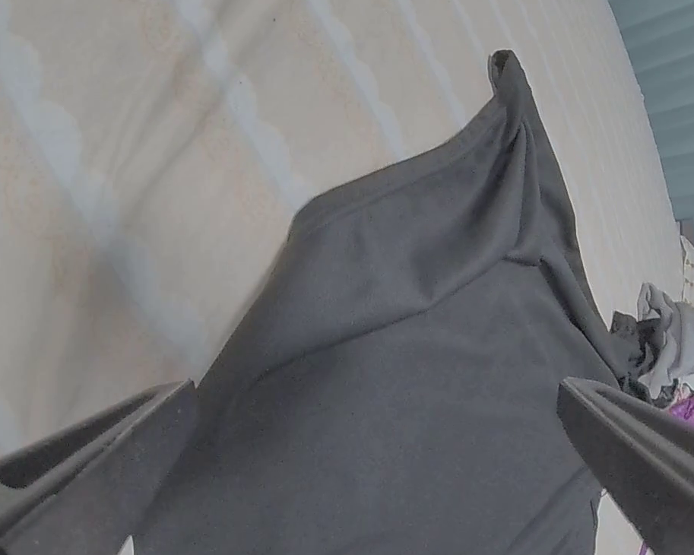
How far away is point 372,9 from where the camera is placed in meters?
0.205

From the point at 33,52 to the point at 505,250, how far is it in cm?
26.2

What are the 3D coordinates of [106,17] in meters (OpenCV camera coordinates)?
(-0.096, -0.094, 0.117)

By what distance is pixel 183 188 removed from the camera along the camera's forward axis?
0.144 m

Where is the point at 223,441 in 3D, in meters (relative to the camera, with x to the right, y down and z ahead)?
(-0.047, 0.063, 0.146)

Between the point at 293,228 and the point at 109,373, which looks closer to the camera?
the point at 109,373

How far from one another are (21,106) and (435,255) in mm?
201

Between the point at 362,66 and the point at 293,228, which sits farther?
the point at 362,66

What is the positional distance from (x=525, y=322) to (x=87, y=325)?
0.967 feet

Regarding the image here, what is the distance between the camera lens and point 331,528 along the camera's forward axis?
180 millimetres

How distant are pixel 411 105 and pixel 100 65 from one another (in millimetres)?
174

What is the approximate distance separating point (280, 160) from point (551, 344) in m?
0.295

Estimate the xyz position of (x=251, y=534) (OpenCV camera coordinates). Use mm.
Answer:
(-41, 109, 154)

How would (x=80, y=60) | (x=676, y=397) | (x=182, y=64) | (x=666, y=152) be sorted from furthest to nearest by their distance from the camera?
(x=666, y=152), (x=676, y=397), (x=182, y=64), (x=80, y=60)

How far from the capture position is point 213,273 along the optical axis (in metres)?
0.153

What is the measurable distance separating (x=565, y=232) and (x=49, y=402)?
402 millimetres

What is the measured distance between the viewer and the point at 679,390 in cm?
66.6

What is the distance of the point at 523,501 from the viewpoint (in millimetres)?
303

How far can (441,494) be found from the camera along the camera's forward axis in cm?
23.2

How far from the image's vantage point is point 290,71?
17.2 cm

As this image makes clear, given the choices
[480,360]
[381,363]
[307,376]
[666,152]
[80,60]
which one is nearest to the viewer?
[80,60]

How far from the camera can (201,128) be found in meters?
0.147

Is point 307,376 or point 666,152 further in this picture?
point 666,152
